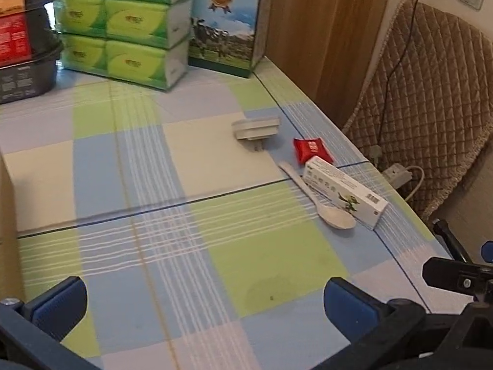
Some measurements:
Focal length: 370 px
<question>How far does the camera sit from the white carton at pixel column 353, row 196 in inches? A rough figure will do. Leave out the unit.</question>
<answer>18</answer>
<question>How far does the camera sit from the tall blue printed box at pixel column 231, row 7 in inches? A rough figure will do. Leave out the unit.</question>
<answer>24</answer>
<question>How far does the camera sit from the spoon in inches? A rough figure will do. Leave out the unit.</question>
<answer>18</answer>
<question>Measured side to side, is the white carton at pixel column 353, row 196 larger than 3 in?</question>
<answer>No.</answer>
